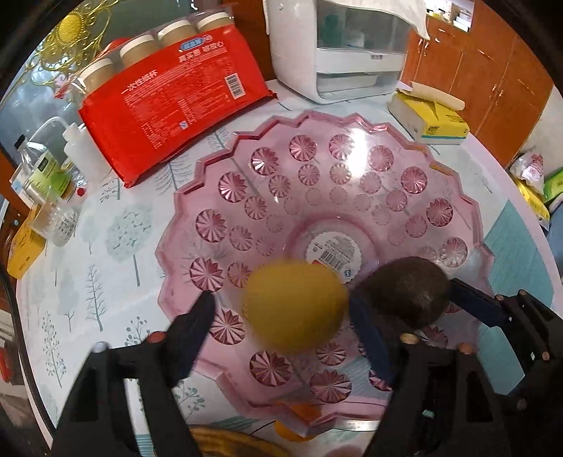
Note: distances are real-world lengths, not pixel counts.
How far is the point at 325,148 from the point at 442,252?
16.1 centimetres

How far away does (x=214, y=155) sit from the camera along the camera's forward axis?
18.2 cm

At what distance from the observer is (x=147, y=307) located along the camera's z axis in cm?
18.9

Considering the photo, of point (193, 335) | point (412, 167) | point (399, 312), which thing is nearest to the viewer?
point (193, 335)

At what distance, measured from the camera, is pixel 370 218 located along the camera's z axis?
0.21 metres

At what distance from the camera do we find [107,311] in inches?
7.32

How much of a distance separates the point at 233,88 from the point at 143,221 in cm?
23.5

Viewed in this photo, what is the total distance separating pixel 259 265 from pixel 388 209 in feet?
0.47

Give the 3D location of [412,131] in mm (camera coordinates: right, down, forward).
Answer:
(219, -178, 278)

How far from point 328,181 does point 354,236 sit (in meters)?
0.07

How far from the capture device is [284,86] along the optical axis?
36.9 cm

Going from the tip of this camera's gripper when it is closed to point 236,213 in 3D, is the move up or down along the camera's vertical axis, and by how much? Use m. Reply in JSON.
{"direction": "up", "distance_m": 0.057}

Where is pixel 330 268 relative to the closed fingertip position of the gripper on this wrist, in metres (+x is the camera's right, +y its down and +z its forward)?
(0.047, -0.007, 0.065)

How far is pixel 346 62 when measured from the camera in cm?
24.0

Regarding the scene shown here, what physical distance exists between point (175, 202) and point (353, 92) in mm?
375

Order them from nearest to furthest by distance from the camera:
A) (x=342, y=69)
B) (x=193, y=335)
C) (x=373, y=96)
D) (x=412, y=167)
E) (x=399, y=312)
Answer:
(x=193, y=335), (x=399, y=312), (x=412, y=167), (x=342, y=69), (x=373, y=96)

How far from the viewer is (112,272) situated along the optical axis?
0.21 metres

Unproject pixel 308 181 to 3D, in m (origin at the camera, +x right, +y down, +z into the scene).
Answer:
(0.030, -0.060, 0.223)

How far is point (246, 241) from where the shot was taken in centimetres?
19.4

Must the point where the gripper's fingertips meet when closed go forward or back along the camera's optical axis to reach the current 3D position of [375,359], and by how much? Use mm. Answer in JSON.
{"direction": "back", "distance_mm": 61}

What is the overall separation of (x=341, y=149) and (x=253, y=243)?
138 millimetres

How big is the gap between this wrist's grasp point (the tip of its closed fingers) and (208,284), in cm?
5.8

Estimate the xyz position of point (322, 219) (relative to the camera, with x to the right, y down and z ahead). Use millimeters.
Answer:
(44, -20, 220)

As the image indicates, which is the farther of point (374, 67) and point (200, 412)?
point (374, 67)

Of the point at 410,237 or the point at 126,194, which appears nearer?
the point at 410,237

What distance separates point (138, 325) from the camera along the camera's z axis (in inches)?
7.09

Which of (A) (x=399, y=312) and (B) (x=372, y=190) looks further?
(B) (x=372, y=190)
